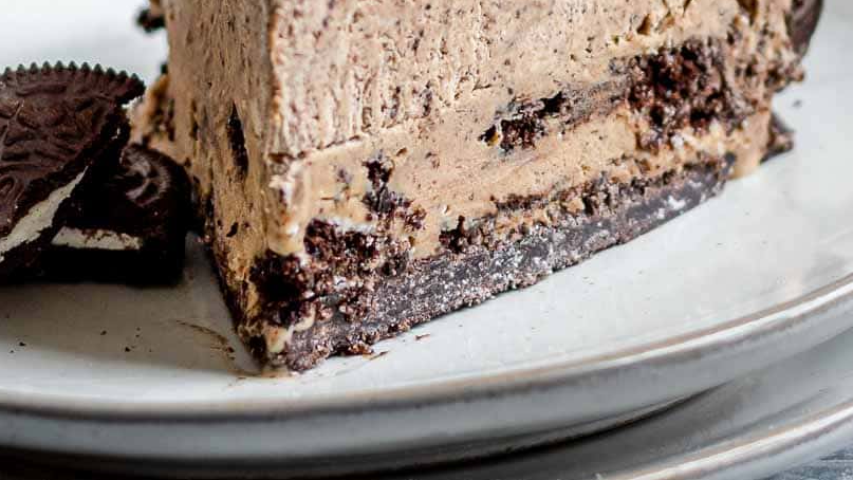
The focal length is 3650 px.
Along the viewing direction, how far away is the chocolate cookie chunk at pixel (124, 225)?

~46.9 cm

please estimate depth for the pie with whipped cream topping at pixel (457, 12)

~46.8 cm

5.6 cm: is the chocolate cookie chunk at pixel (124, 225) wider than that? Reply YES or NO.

NO

